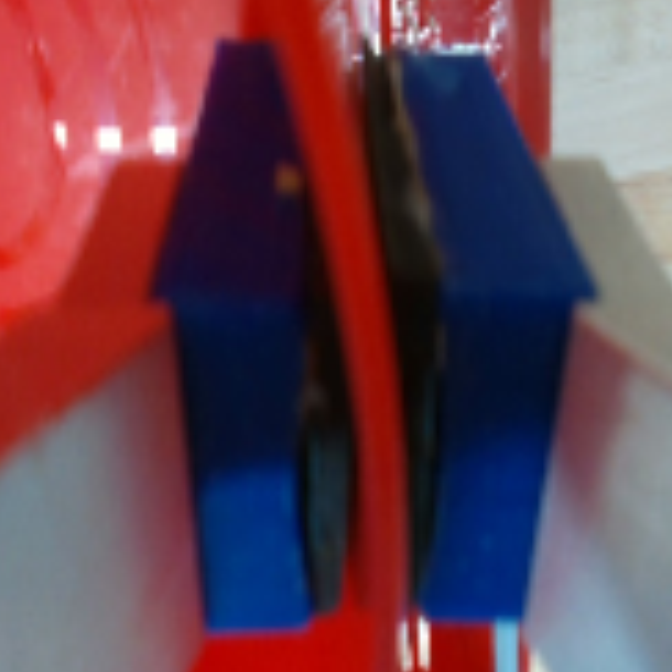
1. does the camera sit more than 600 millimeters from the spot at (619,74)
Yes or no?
No.
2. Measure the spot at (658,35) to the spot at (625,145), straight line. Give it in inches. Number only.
1.4
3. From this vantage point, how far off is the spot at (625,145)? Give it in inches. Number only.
12.1
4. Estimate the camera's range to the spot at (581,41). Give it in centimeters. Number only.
31.2
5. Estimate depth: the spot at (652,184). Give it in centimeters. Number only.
30.4
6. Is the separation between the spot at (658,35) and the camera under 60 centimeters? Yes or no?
Yes.
